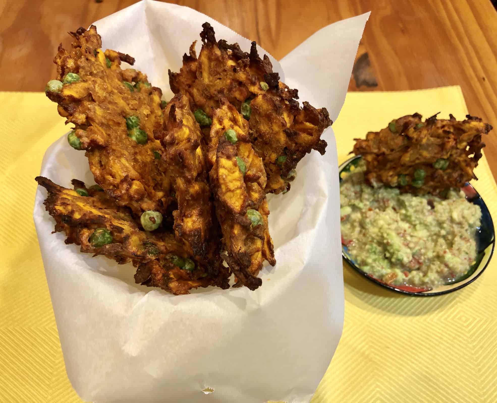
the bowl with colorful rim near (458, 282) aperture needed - 100 mm
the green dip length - 98 mm
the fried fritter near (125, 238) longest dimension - 105 mm
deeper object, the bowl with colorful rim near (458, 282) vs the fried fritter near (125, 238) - the bowl with colorful rim
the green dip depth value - 349 mm
